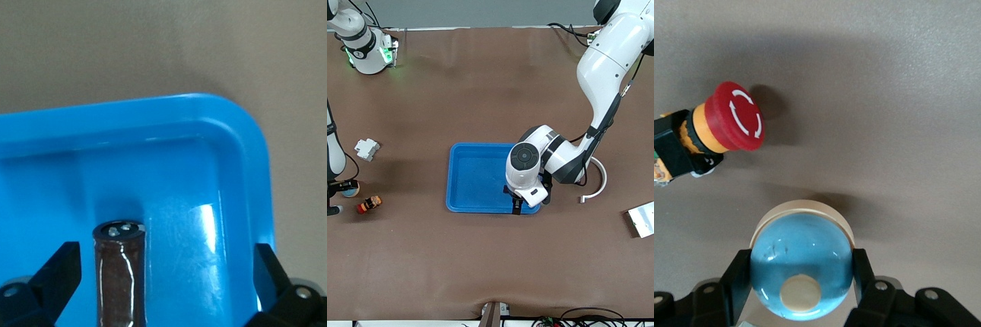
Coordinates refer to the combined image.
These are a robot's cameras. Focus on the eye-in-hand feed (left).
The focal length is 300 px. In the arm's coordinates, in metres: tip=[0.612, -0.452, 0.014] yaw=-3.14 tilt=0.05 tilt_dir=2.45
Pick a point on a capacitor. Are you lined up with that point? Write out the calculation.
Capacitor: pixel (120, 274)
Going straight down, the gripper lands at: (168, 243)
Error right in the picture ≈ -0.026 m
Error up in the picture ≈ -0.007 m
Picture right, in the arm's axes = (cos(yaw), sin(yaw)) = (cos(-3.14), sin(-3.14)) = (-1.000, -0.002)
Picture up, in the arm's axes = (-sin(yaw), cos(yaw)) = (0.002, -1.000)
Move = error right * picture right + error up * picture up = -0.026 * (-1.000, -0.002) + (-0.007) * (0.002, -1.000) = (0.026, 0.007) m
Target = tip + move = (0.612, -0.452) + (0.026, 0.007) = (0.638, -0.445) m
Distance to move = sqrt(0.026^2 + 0.007^2) = 0.027 m
Lined up (within 0.02 m)? 0.027 >= 0.02, so no
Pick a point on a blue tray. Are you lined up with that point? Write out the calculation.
Blue tray: pixel (168, 102)
Going straight down, the gripper lands at: (168, 243)
Error right in the picture ≈ 0.003 m
Error up in the picture ≈ 0.086 m
Picture right, in the arm's axes = (cos(yaw), sin(yaw)) = (cos(-3.14), sin(-3.14)) = (-1.000, -0.002)
Picture up, in the arm's axes = (-sin(yaw), cos(yaw)) = (0.002, -1.000)
Move = error right * picture right + error up * picture up = 0.003 * (-1.000, -0.002) + 0.086 * (0.002, -1.000) = (-0.003, -0.086) m
Target = tip + move = (0.612, -0.452) + (-0.003, -0.086) = (0.609, -0.538) m
Distance to move = sqrt((-0.003)^2 + (-0.086)^2) = 0.086 m
Lined up (within 0.02 m)? 0.086 >= 0.02, so no
